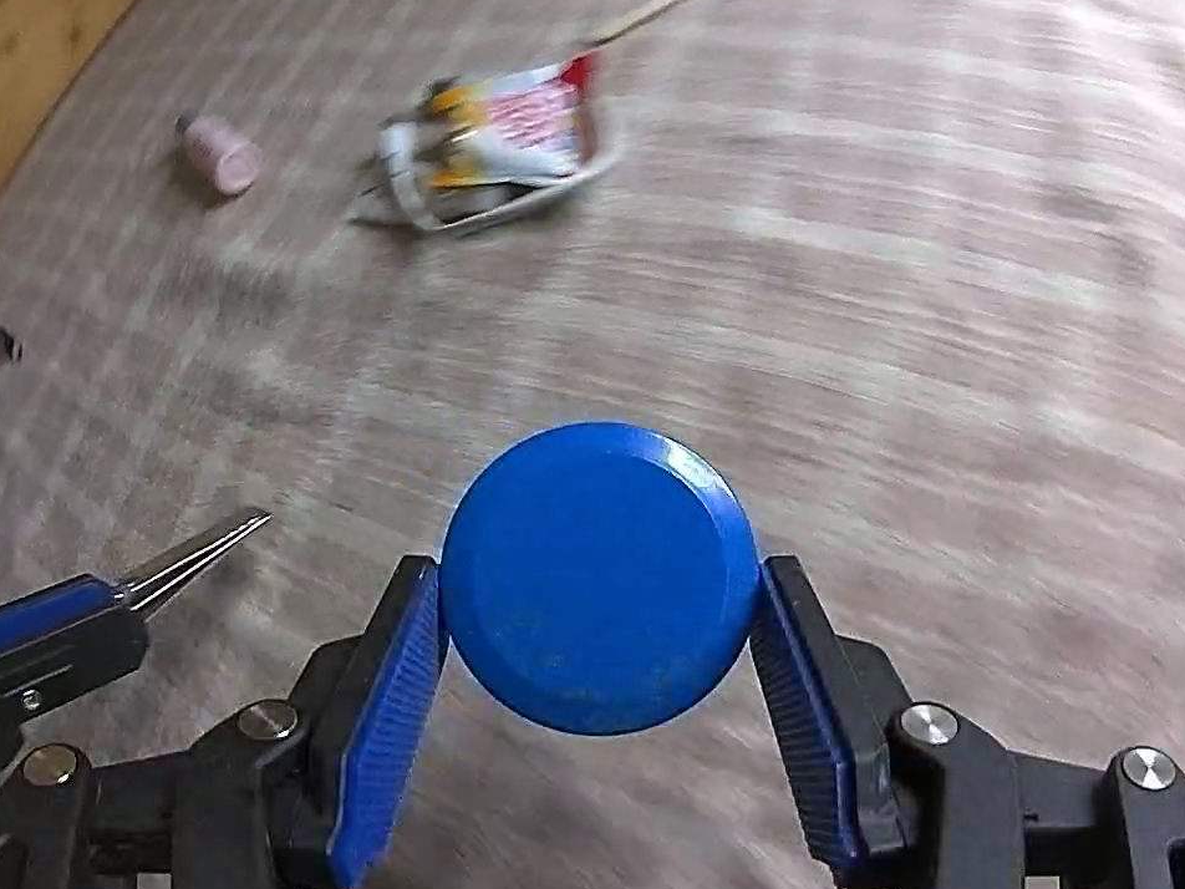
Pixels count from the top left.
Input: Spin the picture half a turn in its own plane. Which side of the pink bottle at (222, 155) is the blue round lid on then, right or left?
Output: left
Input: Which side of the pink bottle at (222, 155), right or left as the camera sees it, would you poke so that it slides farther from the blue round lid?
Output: right
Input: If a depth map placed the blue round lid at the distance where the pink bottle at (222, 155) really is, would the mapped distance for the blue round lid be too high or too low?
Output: too high
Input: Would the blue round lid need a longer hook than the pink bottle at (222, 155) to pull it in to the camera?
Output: no
